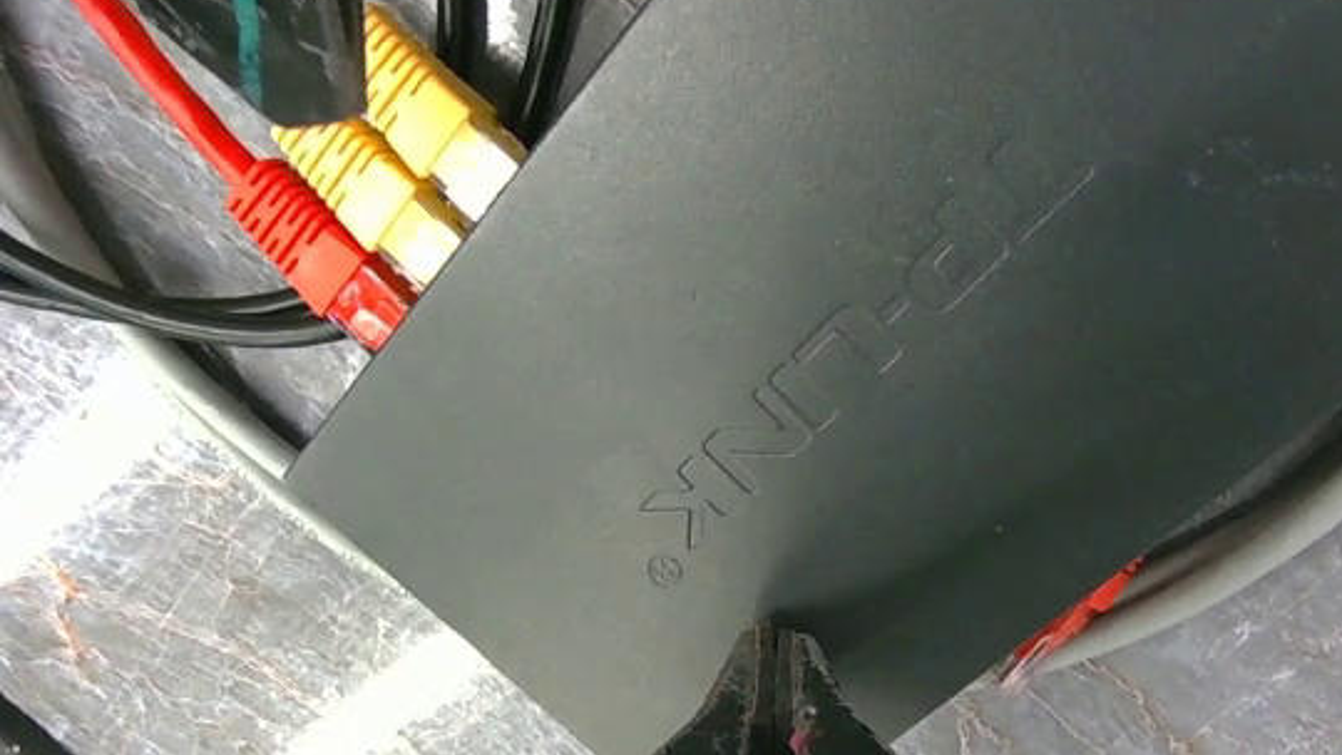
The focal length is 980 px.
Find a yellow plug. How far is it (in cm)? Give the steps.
Location: (443, 132)
Endpoints: (393, 145), (454, 77)
Apparent span = sqrt((454 - 393)^2 + (145 - 77)^2) = 91 px
Actual span ≈ 1.3 cm
Depth = focal length * actual span / apparent span = 980 * 1.3 / 91 = 14.0 cm
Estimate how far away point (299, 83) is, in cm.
10.9
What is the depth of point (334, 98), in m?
0.11
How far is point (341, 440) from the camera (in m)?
0.15
